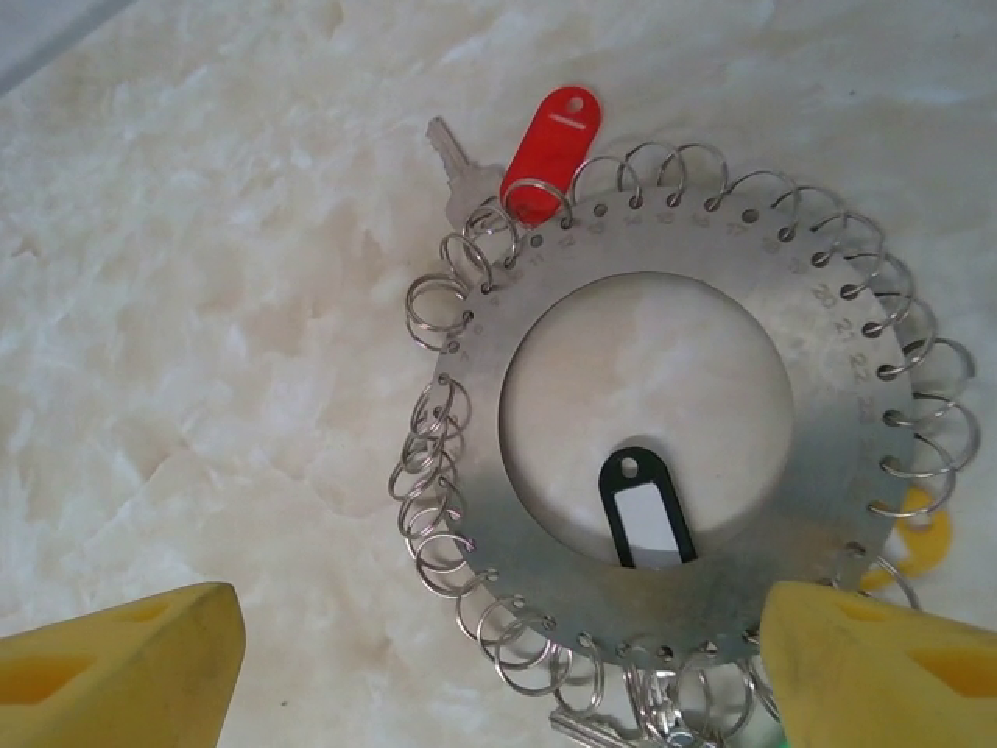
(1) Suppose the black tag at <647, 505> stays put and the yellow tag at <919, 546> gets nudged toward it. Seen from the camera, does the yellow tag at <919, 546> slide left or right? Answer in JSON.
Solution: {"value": "left"}
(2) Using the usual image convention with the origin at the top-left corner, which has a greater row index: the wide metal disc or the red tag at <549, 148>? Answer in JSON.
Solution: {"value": "the wide metal disc"}
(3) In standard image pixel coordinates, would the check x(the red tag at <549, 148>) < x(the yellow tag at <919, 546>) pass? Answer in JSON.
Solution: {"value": "yes"}
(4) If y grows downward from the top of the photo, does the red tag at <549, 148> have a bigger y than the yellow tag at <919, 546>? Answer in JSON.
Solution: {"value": "no"}
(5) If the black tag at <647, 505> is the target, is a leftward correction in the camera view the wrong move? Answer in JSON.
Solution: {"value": "yes"}
